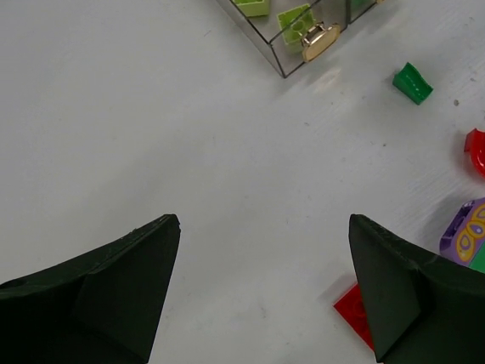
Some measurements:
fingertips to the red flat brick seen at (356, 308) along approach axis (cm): 0.7
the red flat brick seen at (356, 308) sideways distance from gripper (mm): right by 71
